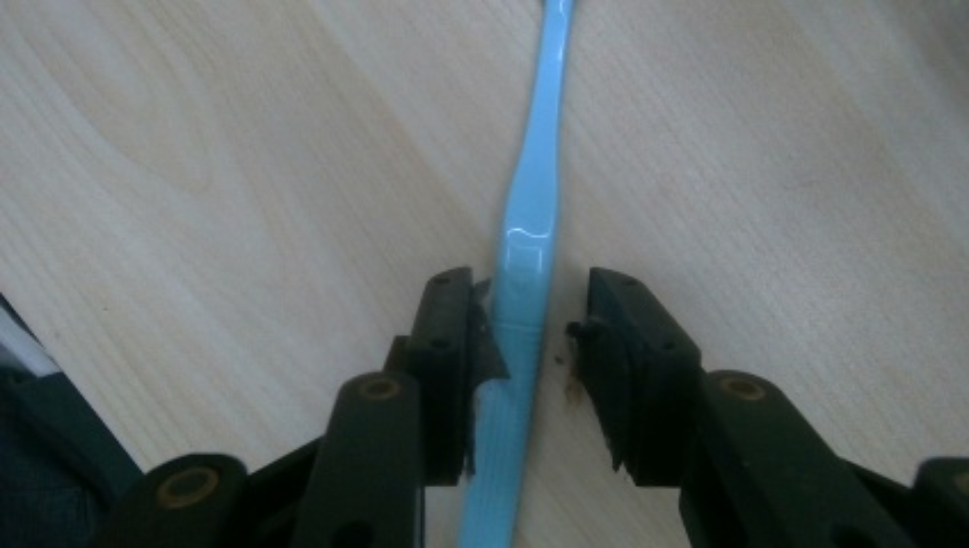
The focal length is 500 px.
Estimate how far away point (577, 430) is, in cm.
12.0
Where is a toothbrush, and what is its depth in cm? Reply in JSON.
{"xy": [526, 252], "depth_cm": 11.1}
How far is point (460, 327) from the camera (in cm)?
7.5
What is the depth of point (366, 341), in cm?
12.2
